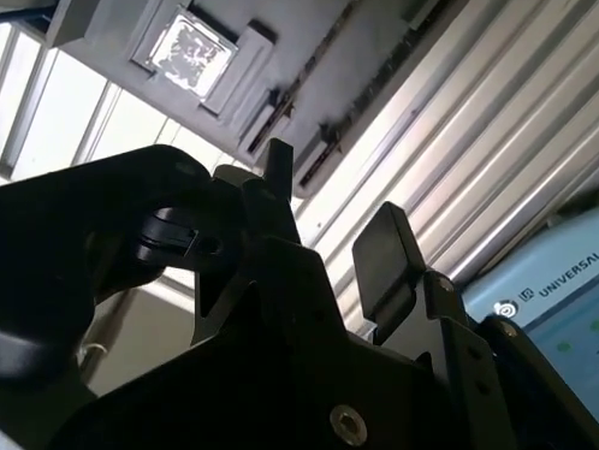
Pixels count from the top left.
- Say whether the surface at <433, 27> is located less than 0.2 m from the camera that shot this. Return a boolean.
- False
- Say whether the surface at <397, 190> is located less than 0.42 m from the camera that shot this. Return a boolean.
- True
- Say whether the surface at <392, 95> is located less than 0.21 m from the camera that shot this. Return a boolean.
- False
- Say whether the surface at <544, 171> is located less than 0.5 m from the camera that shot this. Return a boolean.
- True
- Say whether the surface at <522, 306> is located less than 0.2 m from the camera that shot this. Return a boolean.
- False
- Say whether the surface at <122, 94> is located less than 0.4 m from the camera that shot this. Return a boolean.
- True
